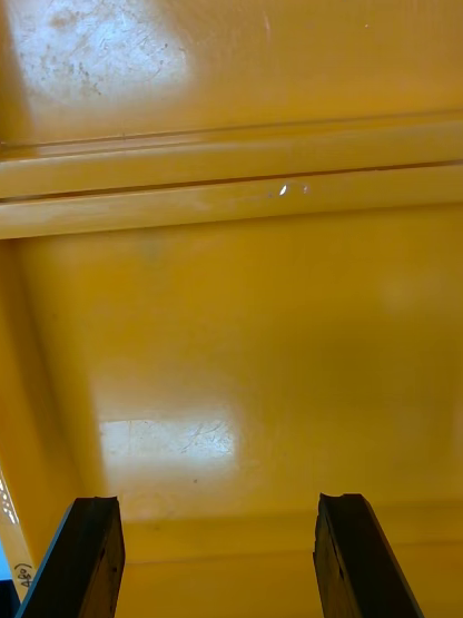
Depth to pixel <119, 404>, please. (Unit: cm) 28.7 cm
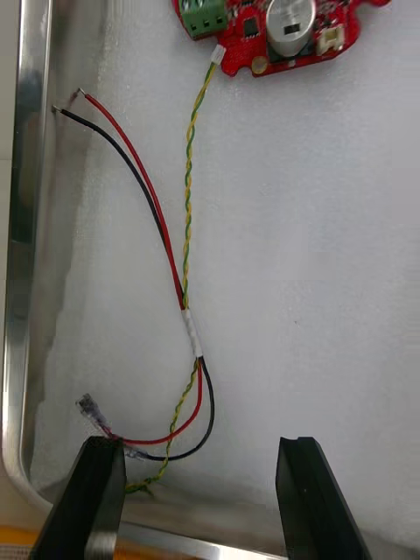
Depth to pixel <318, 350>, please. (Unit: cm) 16.5 cm
